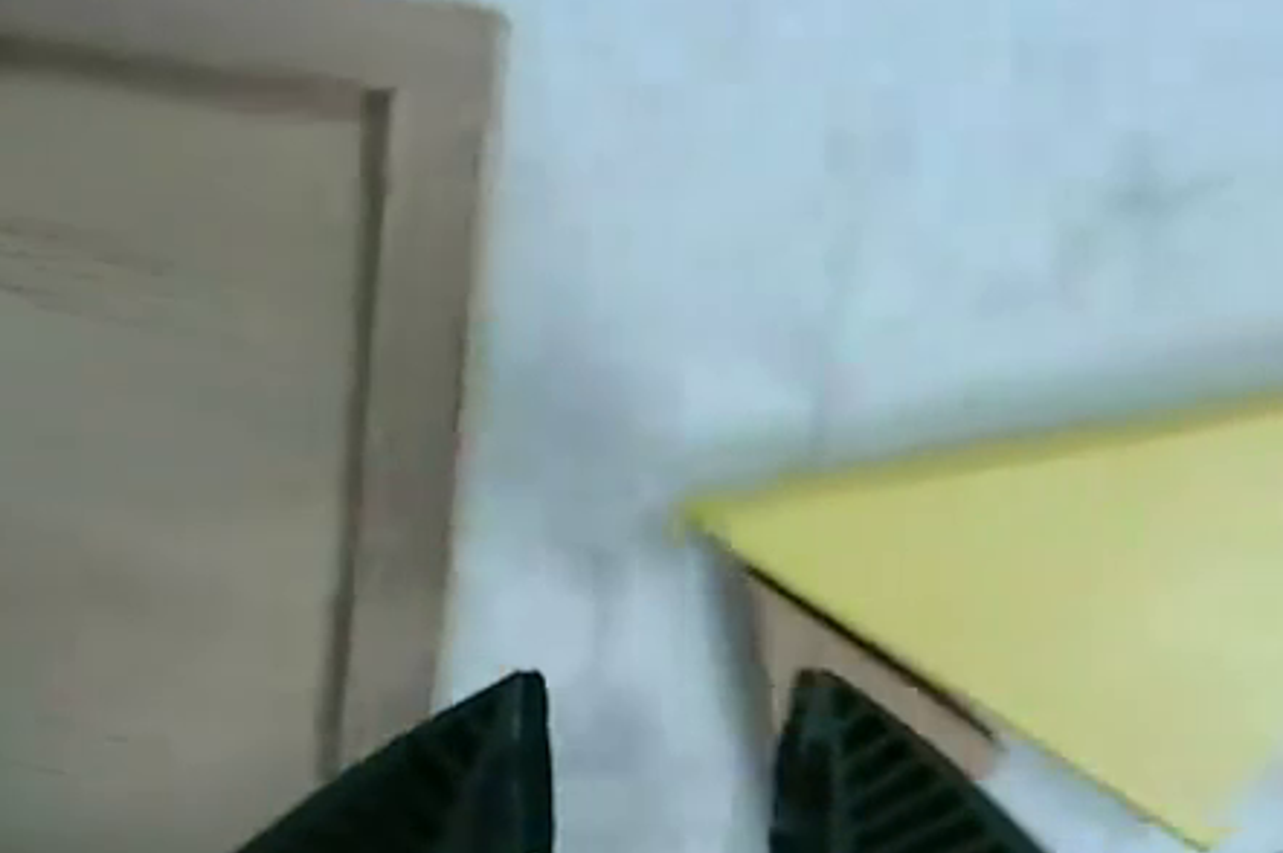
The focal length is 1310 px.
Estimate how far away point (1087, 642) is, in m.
0.149
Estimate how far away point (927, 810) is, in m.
0.108
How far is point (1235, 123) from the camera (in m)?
0.138
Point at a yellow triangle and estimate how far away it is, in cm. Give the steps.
Pixel: (1156, 593)
Edge pixels: (1105, 429), (1174, 827)
Apparent size = sqrt((1174 - 1105)**2 + (827 - 429)**2) = 404 px
Physical size ~ 4.7 cm
Distance from the camera = focal length * physical size / apparent size = 1310 * 4.7 / 404 = 15.2 cm
